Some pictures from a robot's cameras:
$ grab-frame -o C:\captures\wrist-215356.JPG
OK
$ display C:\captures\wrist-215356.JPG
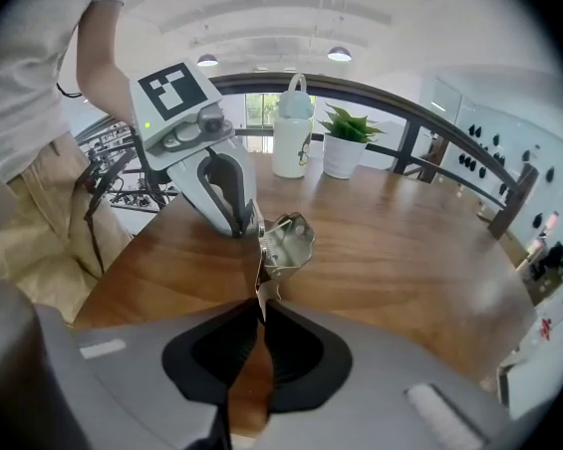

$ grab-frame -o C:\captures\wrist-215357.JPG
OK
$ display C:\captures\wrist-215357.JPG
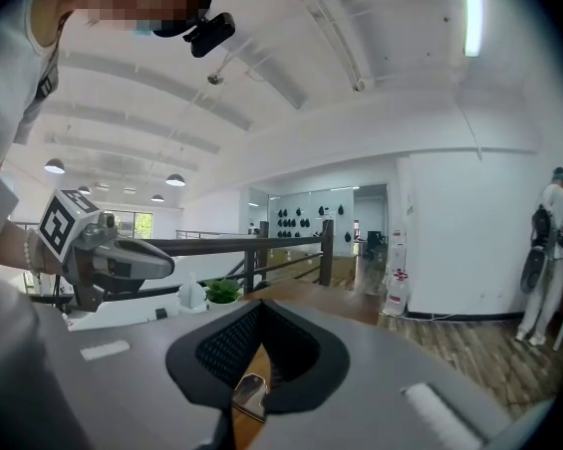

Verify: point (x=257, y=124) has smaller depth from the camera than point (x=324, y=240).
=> no
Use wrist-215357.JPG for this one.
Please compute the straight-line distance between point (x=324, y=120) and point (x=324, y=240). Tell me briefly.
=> Roughly 202.1 centimetres in a straight line.
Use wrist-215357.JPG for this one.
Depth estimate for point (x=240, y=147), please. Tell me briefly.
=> 362.0 centimetres from the camera.
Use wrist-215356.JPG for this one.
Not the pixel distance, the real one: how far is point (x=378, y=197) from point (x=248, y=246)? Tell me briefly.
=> About 30.6 centimetres apart.
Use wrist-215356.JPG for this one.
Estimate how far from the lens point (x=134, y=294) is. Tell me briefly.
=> 11.1 centimetres.
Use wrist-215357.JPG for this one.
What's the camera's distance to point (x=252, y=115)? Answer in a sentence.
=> It's about 285.6 centimetres away.
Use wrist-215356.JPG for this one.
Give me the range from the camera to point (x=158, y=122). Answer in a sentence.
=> The camera is 9.9 centimetres from point (x=158, y=122).
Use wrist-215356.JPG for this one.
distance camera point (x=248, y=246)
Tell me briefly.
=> About 18.2 centimetres from the camera.
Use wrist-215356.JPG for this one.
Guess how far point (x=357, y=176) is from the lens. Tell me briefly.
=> Approximately 39.2 centimetres.
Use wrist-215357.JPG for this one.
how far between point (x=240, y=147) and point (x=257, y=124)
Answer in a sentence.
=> It comes to 76.9 centimetres.
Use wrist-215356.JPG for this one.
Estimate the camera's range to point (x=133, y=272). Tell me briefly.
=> Close to 12.9 centimetres.
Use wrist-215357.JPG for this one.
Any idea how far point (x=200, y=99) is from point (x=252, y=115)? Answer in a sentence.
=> It comes to 114.5 centimetres.
